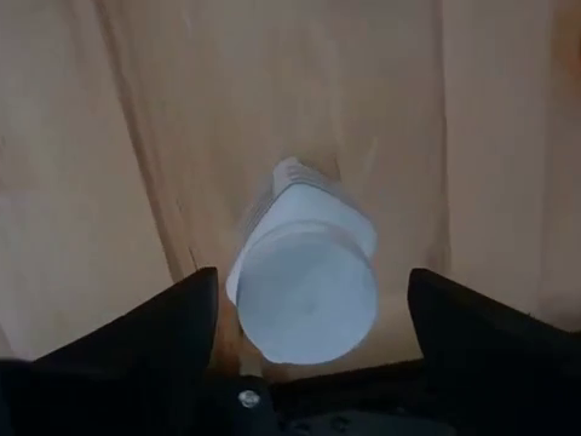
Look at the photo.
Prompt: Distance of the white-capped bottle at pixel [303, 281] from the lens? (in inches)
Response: I'd estimate 4.1 in.

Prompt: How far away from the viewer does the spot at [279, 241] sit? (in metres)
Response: Close to 0.105 m.

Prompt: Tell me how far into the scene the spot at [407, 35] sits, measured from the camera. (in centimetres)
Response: 16.5 cm from the camera.

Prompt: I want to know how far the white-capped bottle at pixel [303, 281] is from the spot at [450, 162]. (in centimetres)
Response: About 11.4 cm, straight-line.

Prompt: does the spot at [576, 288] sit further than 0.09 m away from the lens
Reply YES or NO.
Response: YES.

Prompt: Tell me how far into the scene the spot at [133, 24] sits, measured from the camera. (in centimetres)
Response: It's about 15.7 cm away.

